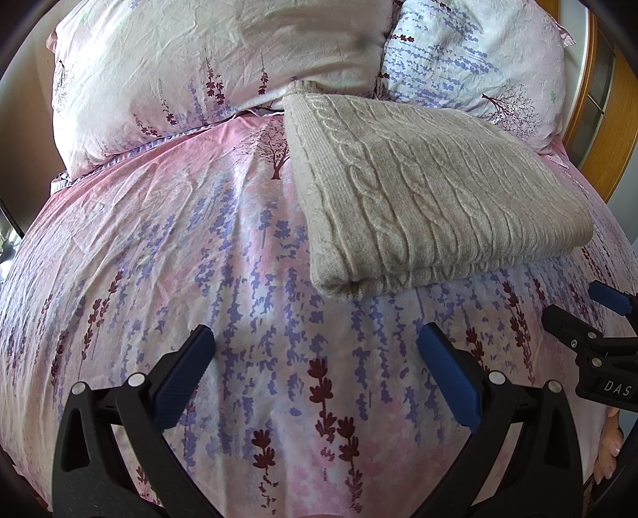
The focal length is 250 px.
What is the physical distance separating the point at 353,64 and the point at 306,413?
13.40 inches

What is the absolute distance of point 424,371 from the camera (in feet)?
0.326

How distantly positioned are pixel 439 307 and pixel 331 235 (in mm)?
73

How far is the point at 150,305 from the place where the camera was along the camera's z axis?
12.2 cm

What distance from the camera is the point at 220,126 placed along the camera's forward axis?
25.4 cm

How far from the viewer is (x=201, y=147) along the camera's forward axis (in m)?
0.238

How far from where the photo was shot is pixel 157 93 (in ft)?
0.611

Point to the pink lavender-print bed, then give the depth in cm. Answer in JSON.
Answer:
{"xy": [199, 259], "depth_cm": 14.2}

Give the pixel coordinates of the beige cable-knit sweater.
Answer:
[430, 191]

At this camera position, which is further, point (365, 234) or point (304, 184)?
point (304, 184)

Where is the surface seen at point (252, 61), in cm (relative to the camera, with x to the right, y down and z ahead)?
(-7.2, -22.0, 19.8)

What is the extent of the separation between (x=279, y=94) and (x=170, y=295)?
0.841ft

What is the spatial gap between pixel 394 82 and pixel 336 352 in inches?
13.29

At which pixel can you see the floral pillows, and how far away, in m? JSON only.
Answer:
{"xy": [207, 71], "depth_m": 0.190}

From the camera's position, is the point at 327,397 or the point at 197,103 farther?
the point at 197,103

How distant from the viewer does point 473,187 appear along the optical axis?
11.9cm

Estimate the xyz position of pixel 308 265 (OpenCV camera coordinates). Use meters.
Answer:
(-0.005, 0.003, 0.134)

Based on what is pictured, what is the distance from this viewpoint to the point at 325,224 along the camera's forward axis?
4.13 inches

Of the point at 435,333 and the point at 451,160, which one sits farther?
the point at 451,160

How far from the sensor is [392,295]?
12.5 cm
